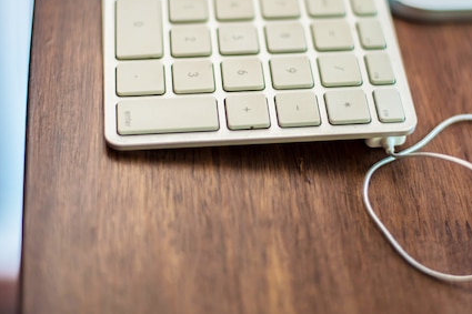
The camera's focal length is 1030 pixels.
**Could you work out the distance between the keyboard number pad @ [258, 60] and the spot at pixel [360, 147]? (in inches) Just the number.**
1.9

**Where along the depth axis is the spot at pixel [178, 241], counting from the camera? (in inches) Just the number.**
13.9

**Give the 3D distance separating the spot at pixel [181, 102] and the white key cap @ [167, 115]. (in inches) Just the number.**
0.3

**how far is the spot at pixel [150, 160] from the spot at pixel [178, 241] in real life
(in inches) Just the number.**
1.3

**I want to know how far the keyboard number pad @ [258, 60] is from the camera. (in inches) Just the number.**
15.1

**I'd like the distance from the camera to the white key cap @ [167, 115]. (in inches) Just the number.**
14.5

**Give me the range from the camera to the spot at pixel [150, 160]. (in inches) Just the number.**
14.5

